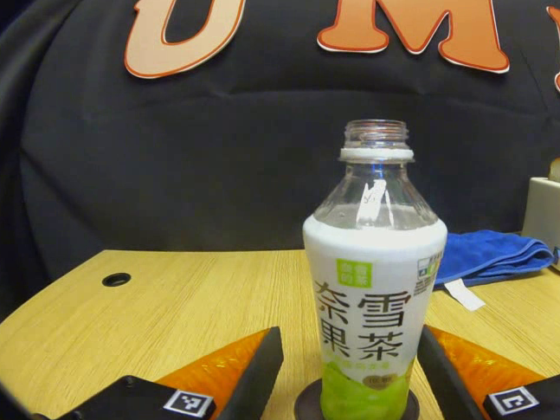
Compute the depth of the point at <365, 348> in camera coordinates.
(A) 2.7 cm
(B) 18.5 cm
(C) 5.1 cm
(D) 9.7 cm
(D) 9.7 cm
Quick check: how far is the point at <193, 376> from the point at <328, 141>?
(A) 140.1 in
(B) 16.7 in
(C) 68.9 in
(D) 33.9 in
(B) 16.7 in
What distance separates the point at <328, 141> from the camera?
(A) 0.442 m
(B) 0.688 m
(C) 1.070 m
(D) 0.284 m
(A) 0.442 m
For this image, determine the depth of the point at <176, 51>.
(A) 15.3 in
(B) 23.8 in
(A) 15.3 in
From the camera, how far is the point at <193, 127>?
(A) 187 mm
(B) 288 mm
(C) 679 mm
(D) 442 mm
(D) 442 mm
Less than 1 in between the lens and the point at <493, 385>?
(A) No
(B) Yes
(A) No
